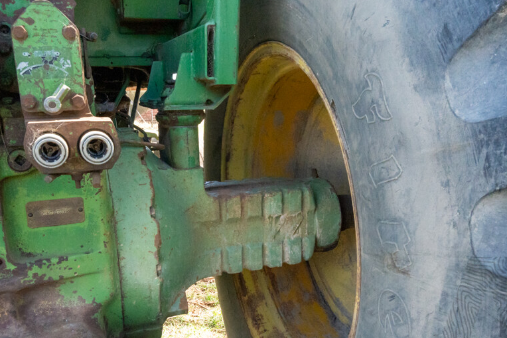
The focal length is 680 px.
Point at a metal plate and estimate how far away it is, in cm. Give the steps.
Position in the image: (55, 212)
Opposite edges: (27, 215), (83, 210)
Size in the image = sqrt((83 - 27)**2 + (215 - 210)**2) = 56 px
Actual size ~ 11.8 cm
Depth = focal length * actual size / size in the image = 680 * 11.8 / 56 = 143.3 cm
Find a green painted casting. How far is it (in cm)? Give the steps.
Position in the image: (206, 230)
Opposite edges: (119, 247), (337, 206)
Size in the image = sqrt((337 - 119)**2 + (247 - 206)**2) = 222 px
Actual size ~ 51.7 cm
Depth = focal length * actual size / size in the image = 680 * 51.7 / 222 = 158.4 cm
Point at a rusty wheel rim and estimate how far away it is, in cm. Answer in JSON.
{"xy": [330, 278], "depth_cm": 190.6}
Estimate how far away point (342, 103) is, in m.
1.320
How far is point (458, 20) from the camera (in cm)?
109.5
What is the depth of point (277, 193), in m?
1.628
